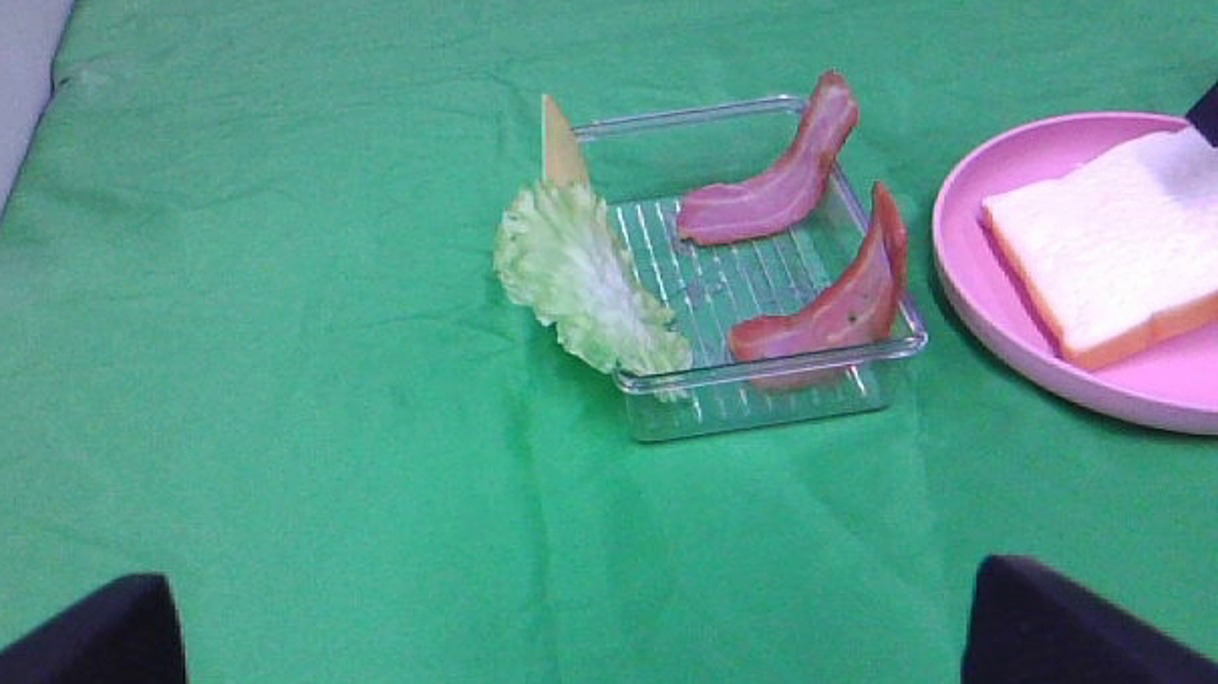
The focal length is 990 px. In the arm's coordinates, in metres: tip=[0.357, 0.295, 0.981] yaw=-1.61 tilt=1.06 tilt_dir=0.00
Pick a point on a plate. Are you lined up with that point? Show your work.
Plate: pixel (1162, 387)
Going straight down, the gripper lands: below the image
Offset right in the image ~ 0.254 m
Offset up in the image ~ 0.229 m
Image right, in the arm's axes = (cos(yaw), sin(yaw)) = (cos(-1.61), sin(-1.61)) = (-0.039, -0.999)
Image up, in the arm's axes = (-sin(yaw), cos(yaw)) = (0.999, -0.039)
Move = offset right * image right + offset up * image up = 0.254 * (-0.039, -0.999) + 0.229 * (0.999, -0.039) = (0.219, -0.263) m
Goal = tip + move = (0.357, 0.295) + (0.219, -0.263) = (0.576, 0.032) m
Distance to move = sqrt(0.219**2 + (-0.263)**2) = 0.342 m
Lined up (within 0.02 m)? 0.342 >= 0.02, so no
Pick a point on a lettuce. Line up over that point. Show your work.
Lettuce: pixel (562, 264)
Going straight down, the gripper lands: below the image
Offset right in the image ~ -0.011 m
Offset up in the image ~ 0.264 m
Image right, in the arm's axes = (cos(yaw), sin(yaw)) = (cos(-1.61), sin(-1.61)) = (-0.039, -0.999)
Image up, in the arm's axes = (-sin(yaw), cos(yaw)) = (0.999, -0.039)
Move = offset right * image right + offset up * image up = -0.011 * (-0.039, -0.999) + 0.264 * (0.999, -0.039) = (0.264, 0.001) m
Goal = tip + move = (0.357, 0.295) + (0.264, 0.001) = (0.621, 0.296) m
Distance to move = sqrt(0.264**2 + 0.001**2) = 0.264 m
Lined up before the move (within 0.02 m)? 0.264 >= 0.02, so no
